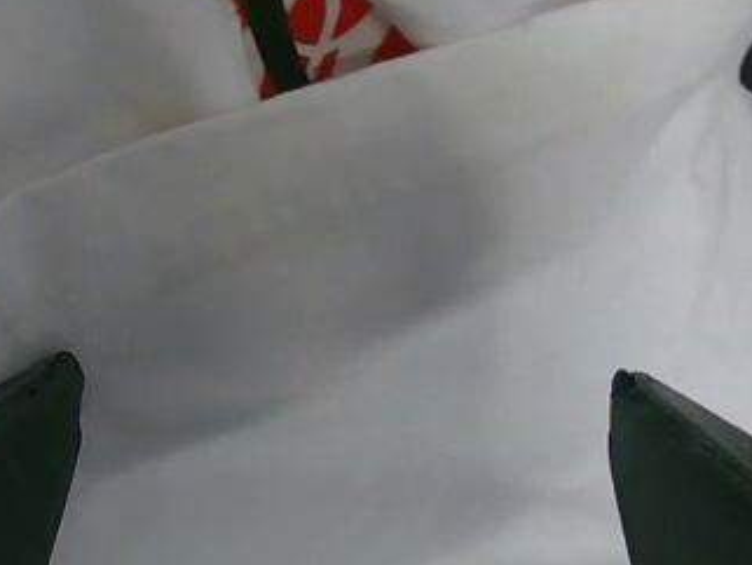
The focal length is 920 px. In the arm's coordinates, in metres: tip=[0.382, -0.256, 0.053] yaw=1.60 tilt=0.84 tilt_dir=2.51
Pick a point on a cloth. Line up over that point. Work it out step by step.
Cloth: pixel (352, 301)
Spot straight below the gripper: (269, 345)
Error right in the picture ≈ 0.018 m
Error up in the picture ≈ 0.006 m
Picture right, in the arm's axes = (cos(yaw), sin(yaw)) = (cos(1.60), sin(1.60)) = (-0.029, 1.000)
Picture up, in the arm's axes = (-sin(yaw), cos(yaw)) = (-1.000, -0.029)
Move = error right × picture right + error up × picture up = 0.018 × (-0.029, 1.000) + 0.006 × (-1.000, -0.029) = (-0.007, 0.018) m
New position = tip + move = (0.382, -0.256) + (-0.007, 0.018) = (0.375, -0.238) m
Length of the move = √((-0.007)² + 0.018²) = 0.019 m
Lined up already (within 0.02 m)? 0.019 < 0.02, so yes
